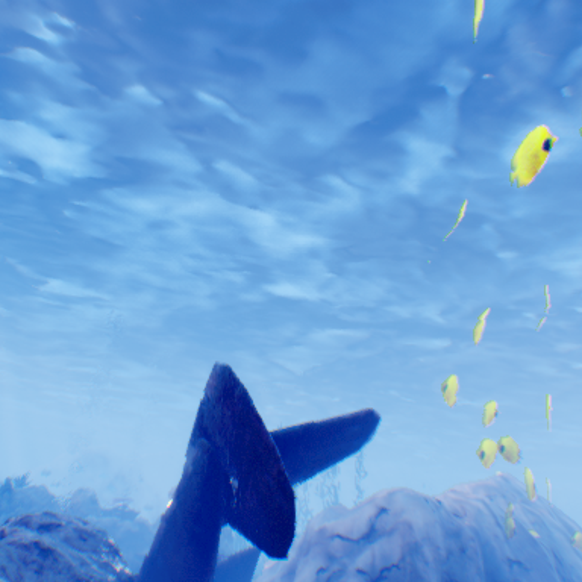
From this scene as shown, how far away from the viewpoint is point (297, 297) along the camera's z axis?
23487 mm

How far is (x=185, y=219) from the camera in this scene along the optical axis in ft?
59.2

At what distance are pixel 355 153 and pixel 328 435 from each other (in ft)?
31.5

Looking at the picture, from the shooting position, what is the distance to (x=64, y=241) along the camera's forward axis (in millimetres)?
20423

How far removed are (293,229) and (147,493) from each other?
151 feet

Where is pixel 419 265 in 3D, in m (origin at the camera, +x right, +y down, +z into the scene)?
(4.96, -1.11, 19.87)

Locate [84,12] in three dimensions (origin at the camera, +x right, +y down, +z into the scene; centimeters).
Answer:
(-489, -659, 1038)

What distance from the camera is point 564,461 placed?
5029 centimetres

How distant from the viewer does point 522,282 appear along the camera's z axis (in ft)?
66.9

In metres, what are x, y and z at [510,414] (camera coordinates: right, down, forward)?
(15.38, 8.54, 37.85)

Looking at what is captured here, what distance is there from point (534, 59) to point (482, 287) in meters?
11.3

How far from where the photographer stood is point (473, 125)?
13000mm

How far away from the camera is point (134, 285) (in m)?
23.9

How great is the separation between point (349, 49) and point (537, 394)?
28.6 meters

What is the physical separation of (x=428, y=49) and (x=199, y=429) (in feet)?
32.0

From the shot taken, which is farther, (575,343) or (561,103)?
(575,343)

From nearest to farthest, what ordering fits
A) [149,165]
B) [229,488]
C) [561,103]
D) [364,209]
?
[229,488] < [561,103] < [149,165] < [364,209]

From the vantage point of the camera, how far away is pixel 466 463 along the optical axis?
5710 cm

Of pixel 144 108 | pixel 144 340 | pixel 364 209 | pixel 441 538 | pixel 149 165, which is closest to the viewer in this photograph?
pixel 441 538

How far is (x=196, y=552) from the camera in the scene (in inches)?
255

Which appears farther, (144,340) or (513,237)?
(144,340)

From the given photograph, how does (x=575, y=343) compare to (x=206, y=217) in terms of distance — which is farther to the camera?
(x=575, y=343)

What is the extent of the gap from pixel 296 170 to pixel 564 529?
12.4 metres
